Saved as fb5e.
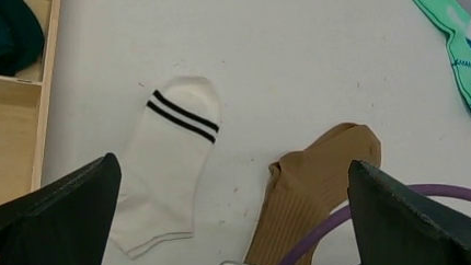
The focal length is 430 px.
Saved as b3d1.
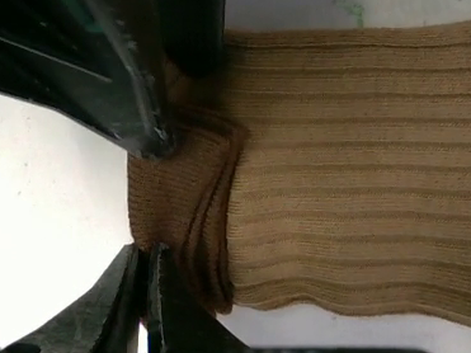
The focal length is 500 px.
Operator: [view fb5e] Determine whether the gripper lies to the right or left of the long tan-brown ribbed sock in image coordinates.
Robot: left
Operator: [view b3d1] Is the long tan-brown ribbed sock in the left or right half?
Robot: right
